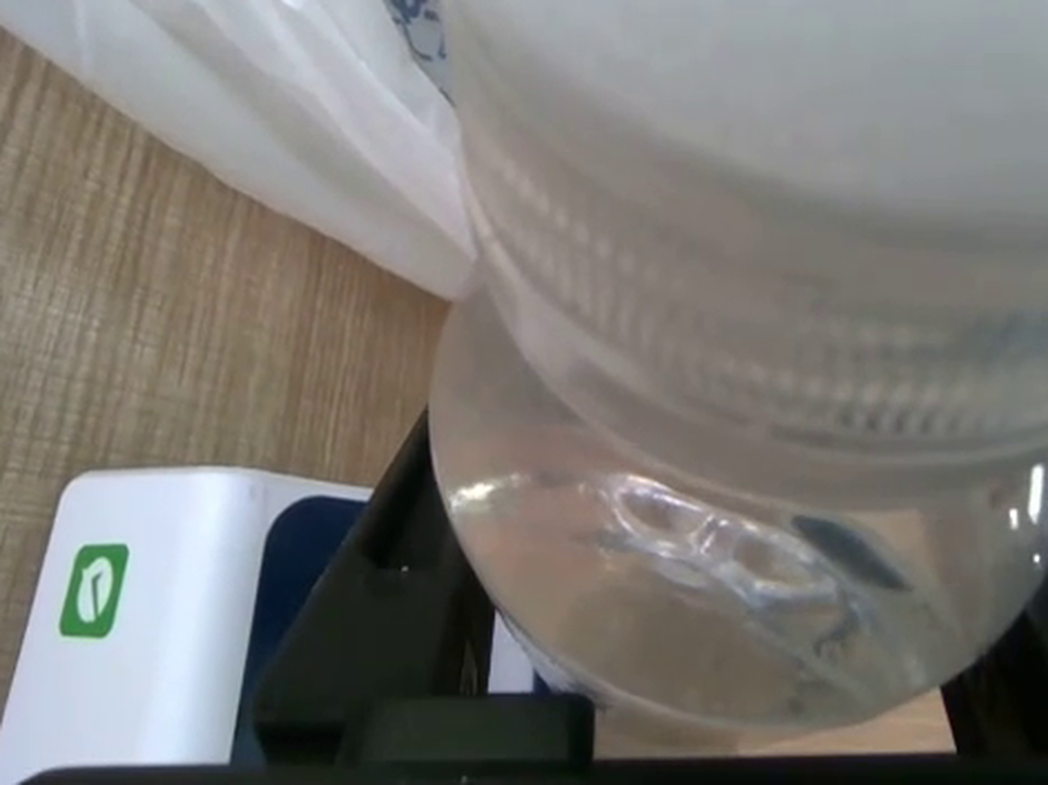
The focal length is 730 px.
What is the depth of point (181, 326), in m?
0.187
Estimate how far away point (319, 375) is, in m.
0.220
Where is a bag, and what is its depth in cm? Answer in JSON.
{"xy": [266, 74], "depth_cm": 16.0}
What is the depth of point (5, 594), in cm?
14.8
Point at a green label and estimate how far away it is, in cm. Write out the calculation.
Pixel: (99, 565)
Edges: (83, 635), (104, 544)
Apparent size = √((104 - 83)² + (635 - 544)²) = 93 px
Actual size ≈ 1.7 cm
Distance from the camera = focal length · actual size / apparent size = 730 · 1.7 / 93 = 13.3 cm
